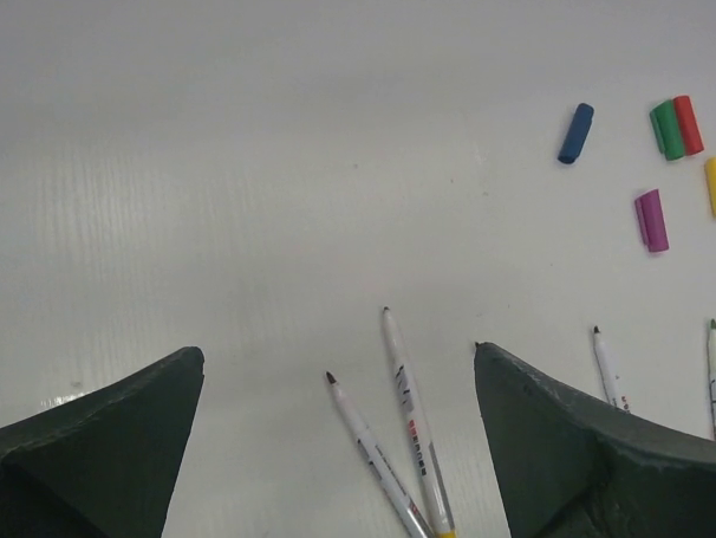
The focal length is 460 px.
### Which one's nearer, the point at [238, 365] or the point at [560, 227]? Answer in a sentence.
In the comparison between the point at [238, 365] and the point at [560, 227], the closer to the camera is the point at [238, 365].

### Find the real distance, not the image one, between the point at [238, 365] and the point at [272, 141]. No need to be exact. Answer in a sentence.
The distance of the point at [238, 365] from the point at [272, 141] is about 127 millimetres.

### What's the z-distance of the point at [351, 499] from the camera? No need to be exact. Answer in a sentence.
Measured from the camera, the point at [351, 499] is 238 millimetres away.

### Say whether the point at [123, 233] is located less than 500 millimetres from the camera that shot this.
Yes

